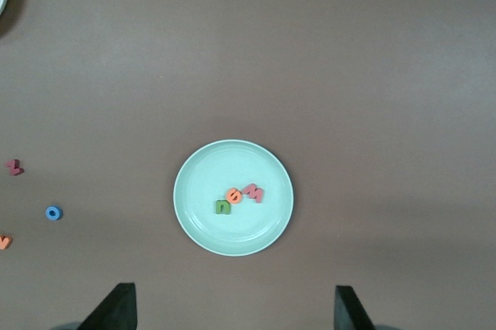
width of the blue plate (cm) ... 20
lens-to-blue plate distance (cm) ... 57
